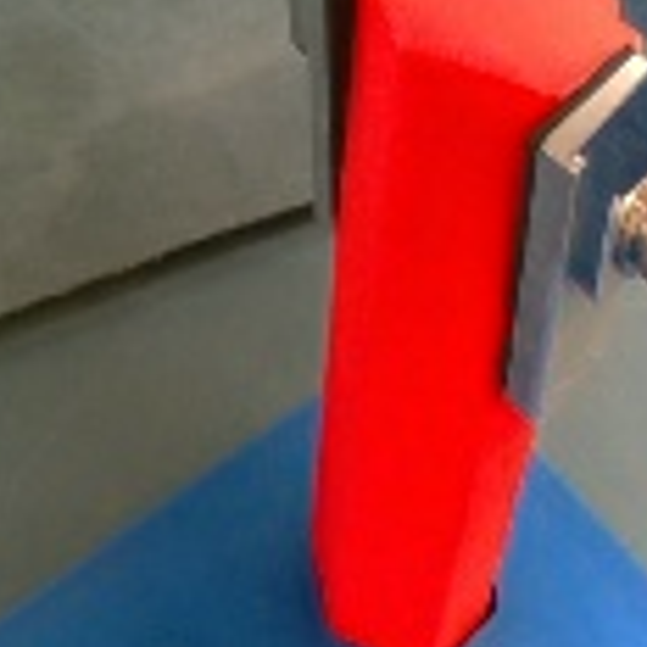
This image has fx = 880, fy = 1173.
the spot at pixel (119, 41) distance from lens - 30.3 cm
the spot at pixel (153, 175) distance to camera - 30.8 cm
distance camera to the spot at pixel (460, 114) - 11.8 cm
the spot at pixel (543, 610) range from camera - 18.9 cm
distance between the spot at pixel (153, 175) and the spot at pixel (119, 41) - 3.4 cm
